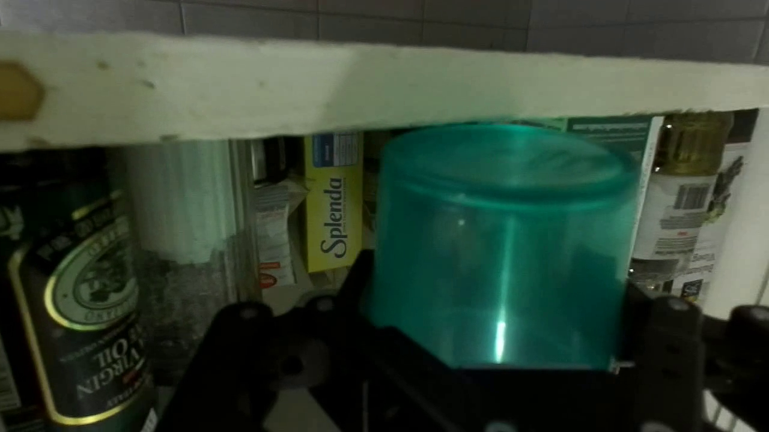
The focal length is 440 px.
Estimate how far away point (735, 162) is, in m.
0.310
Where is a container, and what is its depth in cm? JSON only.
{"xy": [506, 216], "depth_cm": 10.9}
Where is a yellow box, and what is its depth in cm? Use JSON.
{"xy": [332, 224], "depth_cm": 35.5}
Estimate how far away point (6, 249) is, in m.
0.123
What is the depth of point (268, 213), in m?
0.265
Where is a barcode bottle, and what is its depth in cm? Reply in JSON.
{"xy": [693, 132], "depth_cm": 25.0}
